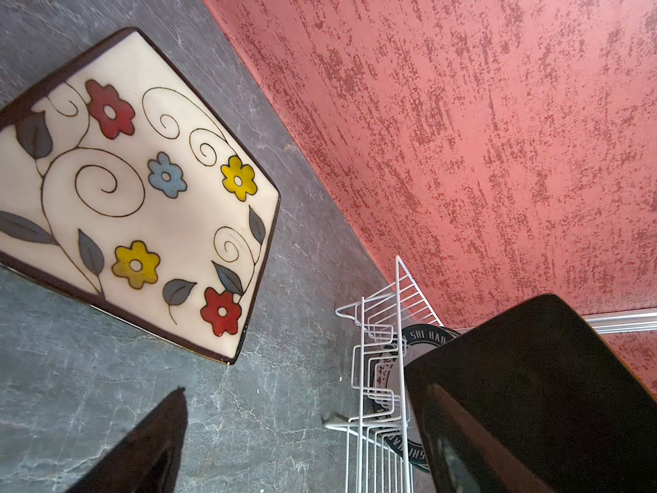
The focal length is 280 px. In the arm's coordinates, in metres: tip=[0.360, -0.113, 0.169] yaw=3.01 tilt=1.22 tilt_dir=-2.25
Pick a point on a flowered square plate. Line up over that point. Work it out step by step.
Flowered square plate: at (104, 187)
Going straight down, the gripper lands at: (97, 402)
Offset right in the picture ≈ -0.037 m (measured in the arm's xy plane; from this camera angle, the point appears right of the landing spot)
Offset up in the picture ≈ 0.131 m
Picture right, in the arm's axes = (cos(yaw), sin(yaw)) = (cos(3.01), sin(3.01)) = (-0.991, 0.131)
Picture up, in the arm's axes = (-sin(yaw), cos(yaw)) = (-0.131, -0.991)
Move = offset right × picture right + offset up × picture up = -0.037 × (-0.991, 0.131) + 0.131 × (-0.131, -0.991) = (0.020, -0.135) m
Target = tip + move = (0.360, -0.113) + (0.020, -0.135) = (0.380, -0.248) m
Length of the move = √(0.020² + (-0.135)²) = 0.136 m
Already lined up (within 0.02 m)? 0.136 ≥ 0.02, so no
